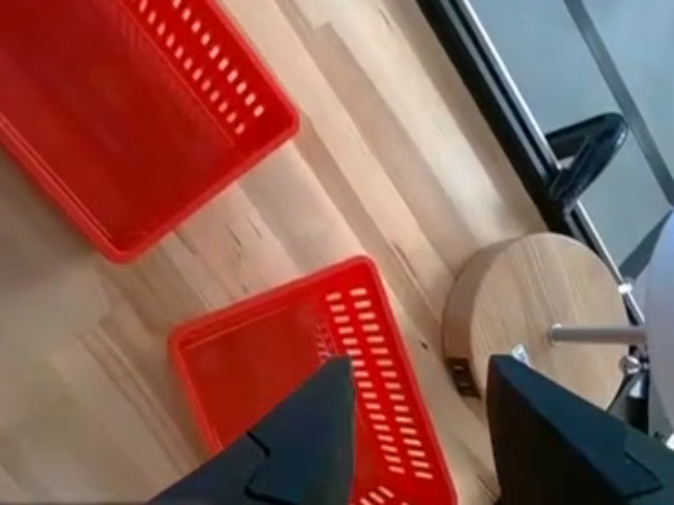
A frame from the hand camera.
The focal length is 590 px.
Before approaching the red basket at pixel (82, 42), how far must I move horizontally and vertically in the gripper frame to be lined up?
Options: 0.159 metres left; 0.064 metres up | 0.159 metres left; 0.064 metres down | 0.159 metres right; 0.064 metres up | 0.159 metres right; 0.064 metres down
0.159 metres left; 0.064 metres up
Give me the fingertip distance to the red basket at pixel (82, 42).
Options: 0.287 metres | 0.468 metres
0.287 metres
